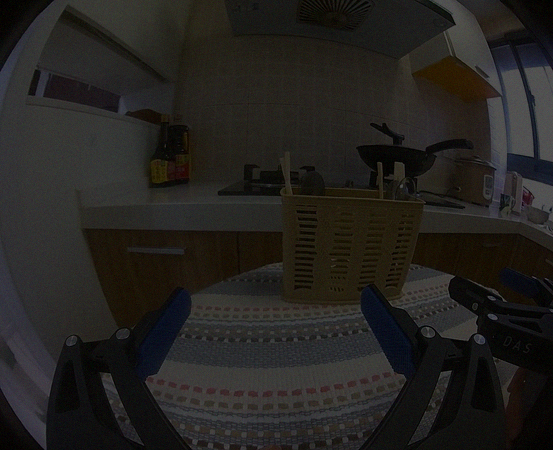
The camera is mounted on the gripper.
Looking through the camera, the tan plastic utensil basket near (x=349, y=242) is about 24.4 centimetres away.
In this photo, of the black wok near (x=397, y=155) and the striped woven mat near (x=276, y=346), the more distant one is the black wok.
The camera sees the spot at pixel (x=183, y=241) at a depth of 38.9 centimetres.
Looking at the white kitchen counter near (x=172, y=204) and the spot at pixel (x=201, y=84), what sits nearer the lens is the white kitchen counter near (x=172, y=204).
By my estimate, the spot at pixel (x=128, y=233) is 37.3 centimetres from the camera.
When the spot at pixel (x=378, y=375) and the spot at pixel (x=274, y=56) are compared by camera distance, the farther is the spot at pixel (x=274, y=56).
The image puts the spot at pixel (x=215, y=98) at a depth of 81.6 centimetres.
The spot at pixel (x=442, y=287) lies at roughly 27.5 centimetres from the camera.
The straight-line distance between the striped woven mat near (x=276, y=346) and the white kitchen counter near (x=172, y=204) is 29.7 centimetres.
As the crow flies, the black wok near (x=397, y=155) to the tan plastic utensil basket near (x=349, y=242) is 50.0 centimetres.
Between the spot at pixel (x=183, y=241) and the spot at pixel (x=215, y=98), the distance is 76.6 centimetres.
